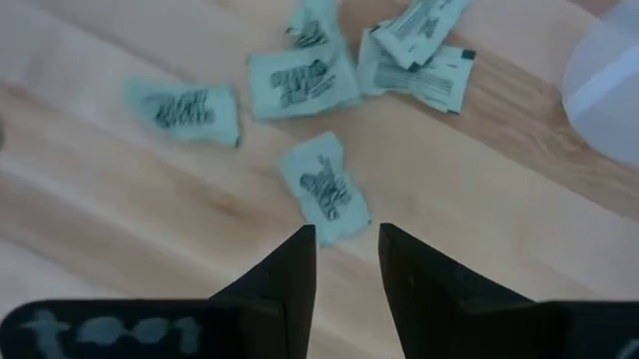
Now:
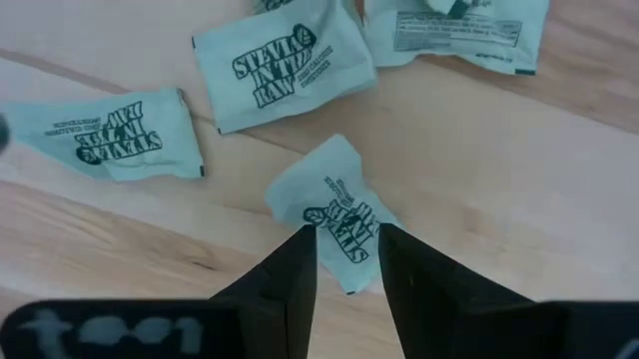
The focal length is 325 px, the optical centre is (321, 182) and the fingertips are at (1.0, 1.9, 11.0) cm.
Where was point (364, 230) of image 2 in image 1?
[339, 197]
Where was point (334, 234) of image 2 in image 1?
[318, 199]
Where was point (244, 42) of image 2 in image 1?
[280, 64]
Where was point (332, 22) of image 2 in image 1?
[338, 62]
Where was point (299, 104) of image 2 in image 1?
[307, 108]
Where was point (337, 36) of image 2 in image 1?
[340, 70]
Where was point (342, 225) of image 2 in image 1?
[325, 193]
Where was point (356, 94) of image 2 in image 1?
[346, 108]
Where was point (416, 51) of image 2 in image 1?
[387, 88]
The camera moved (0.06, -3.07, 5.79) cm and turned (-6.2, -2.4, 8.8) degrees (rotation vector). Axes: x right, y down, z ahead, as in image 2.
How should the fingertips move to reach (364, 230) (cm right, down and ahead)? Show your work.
Same point in image 1: (339, 197)
Lens distortion: small
Corrected for the turn = (339, 197) rotated by (6.2, 2.4, -8.8) degrees = (352, 158)
Parallax in y = 158 − 230 = -72 px
Pixels from centre = 158 − 182 = -24 px
Depth = (focal length × move down − pixels from centre × move ahead) / parallax = (325 × (-3.07) − (-24) × 5.79) / (-72) = (-997.75 − (-138.96)) / (-72) = -858.79 / (-72) = 11.9 cm
Right of the camera = (x − centre x) × depth / focal length = (364 − 321) × 11.9 / 325 = 1.6 cm
Down from the camera = (y − centre y) × depth / focal length = (230 − 182) × 11.9 / 325 = 1.8 cm
From the fingertips = (right, down, depth) − fingertips = (1.6, 1.8, 11.9) − (1.0, 1.9, 11.0) = (0.6, -0.1, 0.9) cm
Between the fingers? maybe
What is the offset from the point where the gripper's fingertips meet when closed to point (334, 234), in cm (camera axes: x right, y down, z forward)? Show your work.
Same point in image 1: (318, 199)
Lens distortion: small
Corrected for the turn = (318, 199) rotated by (6.2, 2.4, -8.8) degrees = (332, 163)
Parallax in y = 163 − 234 = -71 px
Pixels from centre = 163 − 182 = -19 px
Depth = (focal length × move down − pixels from centre × move ahead) / parallax = (325 × (-3.07) − (-19) × 5.79) / (-71) = (-997.75 − (-110.01)) / (-71) = -887.74 / (-71) = 12.5 cm
Right of the camera = (x − centre x) × depth / focal length = (334 − 321) × 12.5 / 325 = 0.5 cm
Down from the camera = (y − centre y) × depth / focal length = (234 − 182) × 12.5 / 325 = 2.0 cm
From the fingertips = (right, down, depth) − fingertips = (0.5, 2.0, 12.5) − (1.0, 1.9, 11.0) = (-0.5, 0.1, 1.5) cm
Between the fingers? maybe
